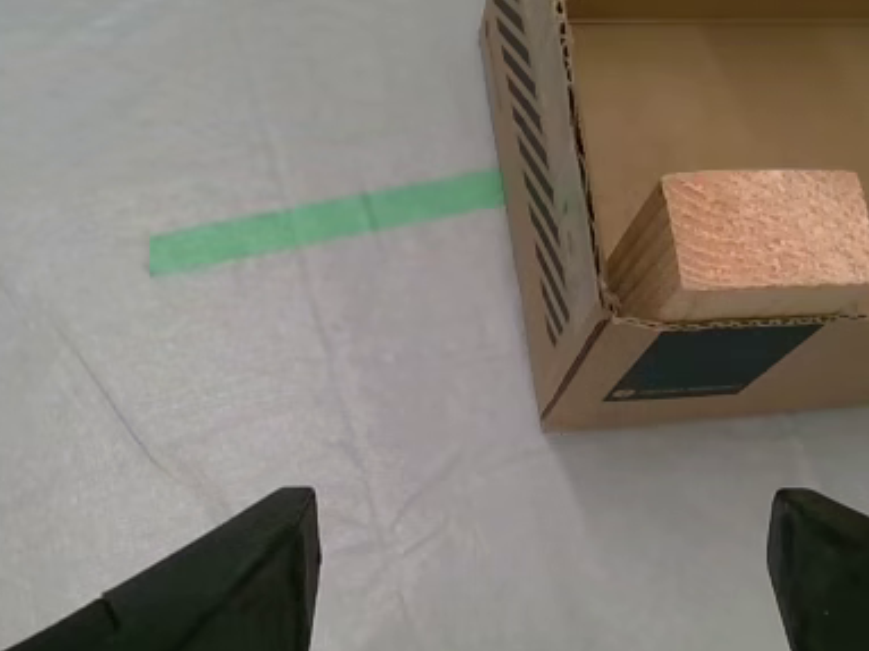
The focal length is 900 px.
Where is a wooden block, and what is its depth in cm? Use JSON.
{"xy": [720, 246], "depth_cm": 24.6}
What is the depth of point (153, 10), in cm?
40.9
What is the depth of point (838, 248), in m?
0.251
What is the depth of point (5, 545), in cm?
31.7
